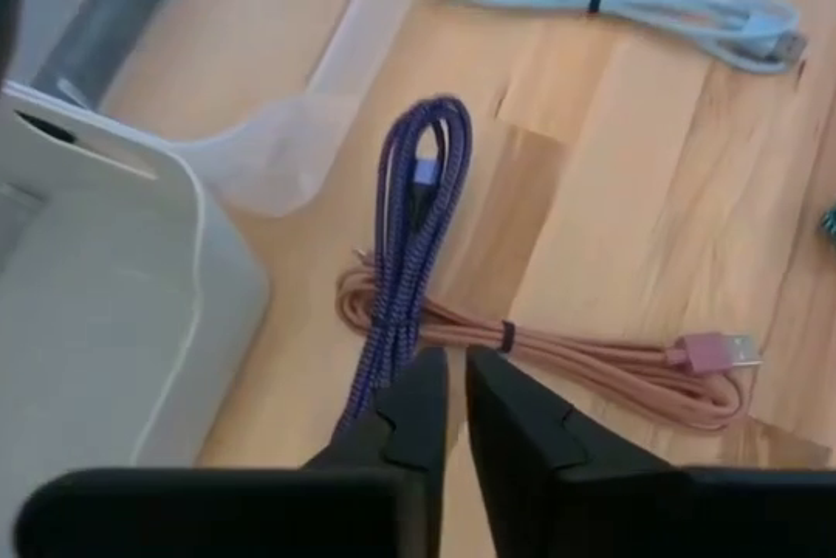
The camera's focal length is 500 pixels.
<question>How far away from the viewer does the connector at column 716, row 351 sit? Roughly is fine.</question>
<answer>It's 20 cm away.</answer>
<question>How far do I shift left or right to line up with the connector at column 716, row 351? Roughly is fine.</question>
<answer>That's 11 cm right.</answer>
